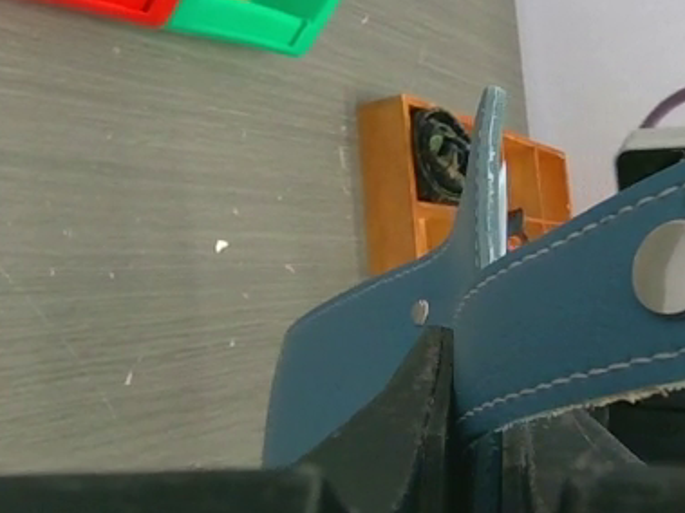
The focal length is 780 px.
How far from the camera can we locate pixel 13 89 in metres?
0.427

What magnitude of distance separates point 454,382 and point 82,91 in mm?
396

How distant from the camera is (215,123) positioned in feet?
1.752

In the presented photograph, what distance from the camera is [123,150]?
47.5 centimetres

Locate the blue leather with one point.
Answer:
(353, 353)

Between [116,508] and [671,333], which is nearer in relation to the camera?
[116,508]

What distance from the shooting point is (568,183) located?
894 millimetres

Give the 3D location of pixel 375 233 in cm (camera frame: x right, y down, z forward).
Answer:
(2.9, -1.8, 64.4)

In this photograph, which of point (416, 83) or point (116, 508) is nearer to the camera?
point (116, 508)

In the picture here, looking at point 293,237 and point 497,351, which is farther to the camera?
point 293,237

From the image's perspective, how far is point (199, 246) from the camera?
0.510 metres

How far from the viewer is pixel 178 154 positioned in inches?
19.90

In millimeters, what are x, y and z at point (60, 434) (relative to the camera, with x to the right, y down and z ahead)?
(-139, 90, 425)

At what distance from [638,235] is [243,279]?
0.462 m

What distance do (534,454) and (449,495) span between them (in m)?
0.017

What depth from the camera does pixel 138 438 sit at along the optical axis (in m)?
0.459

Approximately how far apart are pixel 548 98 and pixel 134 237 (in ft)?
2.068

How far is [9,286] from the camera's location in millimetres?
414
